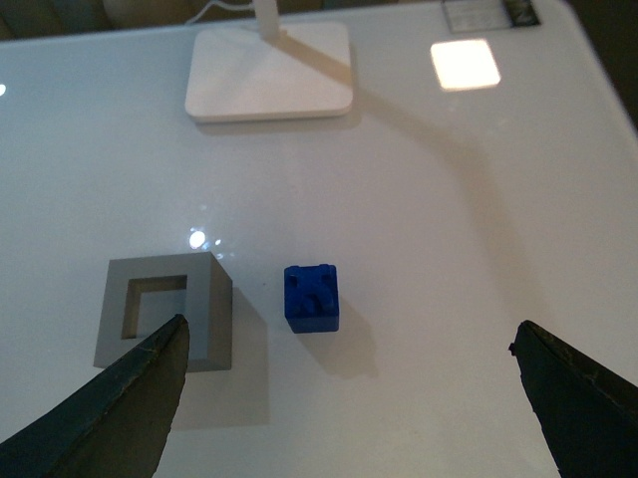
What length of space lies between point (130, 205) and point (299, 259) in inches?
8.44

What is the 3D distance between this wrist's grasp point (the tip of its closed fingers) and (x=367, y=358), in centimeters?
29.4

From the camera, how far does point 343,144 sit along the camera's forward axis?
19.47 inches

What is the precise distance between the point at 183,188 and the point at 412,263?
0.914 ft

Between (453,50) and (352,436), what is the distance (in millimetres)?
520

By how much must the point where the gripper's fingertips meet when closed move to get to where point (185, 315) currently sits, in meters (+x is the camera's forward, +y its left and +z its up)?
(0.219, 0.116, -0.035)

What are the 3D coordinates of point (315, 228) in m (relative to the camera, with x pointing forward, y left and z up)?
(0.442, 0.004, 0.017)

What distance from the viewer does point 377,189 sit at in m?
0.463

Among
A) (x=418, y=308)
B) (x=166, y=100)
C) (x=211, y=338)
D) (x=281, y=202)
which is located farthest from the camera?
(x=166, y=100)

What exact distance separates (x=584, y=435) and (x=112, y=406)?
0.089 m

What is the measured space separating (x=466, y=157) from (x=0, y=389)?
1.807 ft

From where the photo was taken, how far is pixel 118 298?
1.077 feet

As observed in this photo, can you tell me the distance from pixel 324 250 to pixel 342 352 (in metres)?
0.109

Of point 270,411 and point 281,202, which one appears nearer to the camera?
point 270,411

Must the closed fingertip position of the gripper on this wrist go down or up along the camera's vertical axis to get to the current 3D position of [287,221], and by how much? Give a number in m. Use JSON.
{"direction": "up", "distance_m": 0.047}

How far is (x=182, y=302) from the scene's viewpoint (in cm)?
33.9

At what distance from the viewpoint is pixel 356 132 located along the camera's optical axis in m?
0.503

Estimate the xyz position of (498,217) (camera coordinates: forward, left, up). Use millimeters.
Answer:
(444, -201, 29)

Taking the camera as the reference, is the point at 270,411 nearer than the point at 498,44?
Yes

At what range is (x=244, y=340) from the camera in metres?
0.389

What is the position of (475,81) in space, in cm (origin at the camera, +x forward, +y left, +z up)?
(53.5, -21.1, 22.1)

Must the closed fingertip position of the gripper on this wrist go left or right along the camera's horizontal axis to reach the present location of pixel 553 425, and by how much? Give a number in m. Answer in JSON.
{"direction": "right", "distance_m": 0.044}

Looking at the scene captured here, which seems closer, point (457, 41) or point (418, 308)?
point (418, 308)

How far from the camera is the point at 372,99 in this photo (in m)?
0.527

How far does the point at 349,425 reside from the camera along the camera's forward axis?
354 millimetres

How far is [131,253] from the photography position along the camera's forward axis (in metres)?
0.436

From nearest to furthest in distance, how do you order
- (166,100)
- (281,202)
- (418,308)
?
1. (418,308)
2. (281,202)
3. (166,100)
